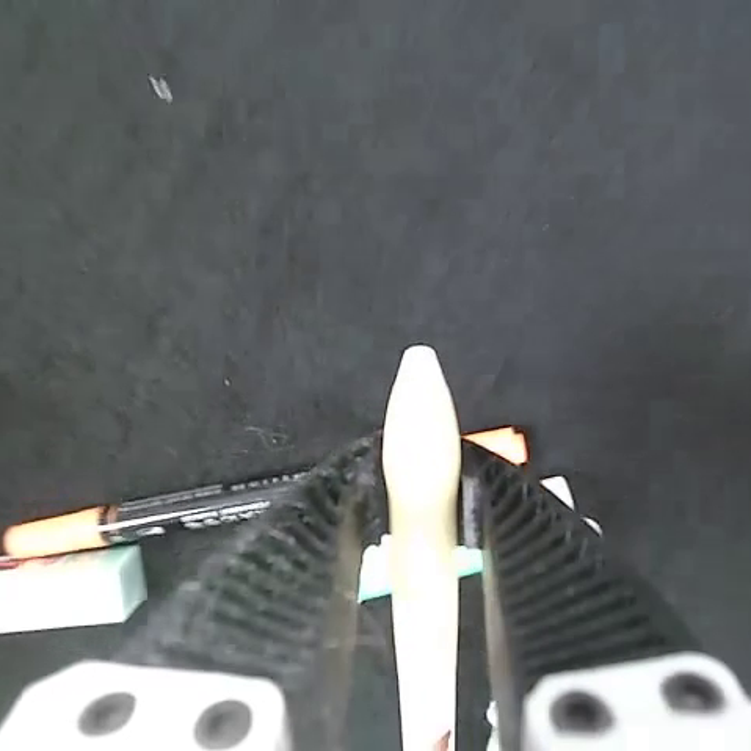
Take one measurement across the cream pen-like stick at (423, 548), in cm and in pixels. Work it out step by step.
Real size: about 1.2 cm
Opposite edges: (391, 548), (453, 548)
Size in pixels = 453 - 391 = 62 px
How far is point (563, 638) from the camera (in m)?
0.09
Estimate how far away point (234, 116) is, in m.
0.18
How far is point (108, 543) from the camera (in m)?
0.19
